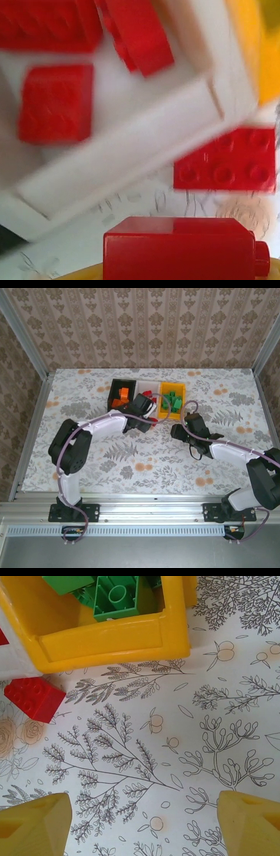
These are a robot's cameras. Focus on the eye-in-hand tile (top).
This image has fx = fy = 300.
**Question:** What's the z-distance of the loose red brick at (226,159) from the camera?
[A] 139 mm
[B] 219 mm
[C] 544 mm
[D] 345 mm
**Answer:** [A]

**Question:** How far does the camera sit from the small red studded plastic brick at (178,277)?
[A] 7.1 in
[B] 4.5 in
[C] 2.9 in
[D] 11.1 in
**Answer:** [C]

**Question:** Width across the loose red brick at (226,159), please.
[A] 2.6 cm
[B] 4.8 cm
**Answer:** [A]

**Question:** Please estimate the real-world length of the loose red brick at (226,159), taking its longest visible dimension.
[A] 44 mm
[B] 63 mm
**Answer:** [A]

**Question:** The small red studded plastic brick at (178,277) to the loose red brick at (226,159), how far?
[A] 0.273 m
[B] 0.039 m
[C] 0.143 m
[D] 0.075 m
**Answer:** [D]

